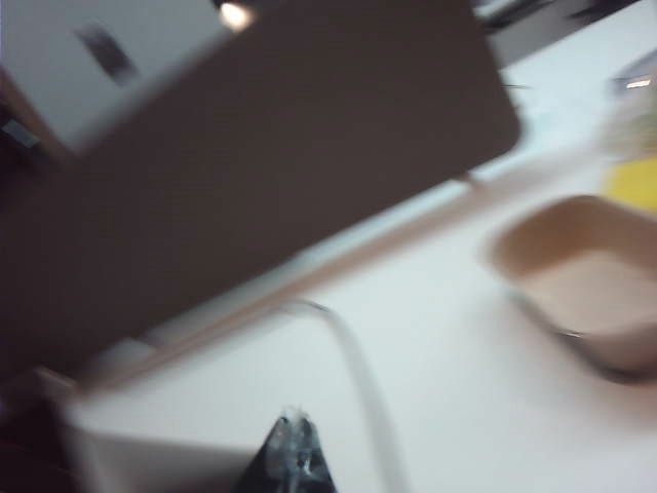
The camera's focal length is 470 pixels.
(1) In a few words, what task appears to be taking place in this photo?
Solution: Unclear; no specific task is evident.
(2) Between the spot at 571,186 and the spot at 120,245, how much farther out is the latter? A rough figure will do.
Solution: 28 cm.
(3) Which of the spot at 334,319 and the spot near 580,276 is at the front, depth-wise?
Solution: The spot near 580,276.
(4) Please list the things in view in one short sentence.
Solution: A brownish open container, a dark panel, a pale cable, a yellow item and a dark pointed object are visible on or around a white surface.
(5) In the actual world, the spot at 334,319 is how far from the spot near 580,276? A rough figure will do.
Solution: 25 cm.
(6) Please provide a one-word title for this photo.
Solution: Workspace
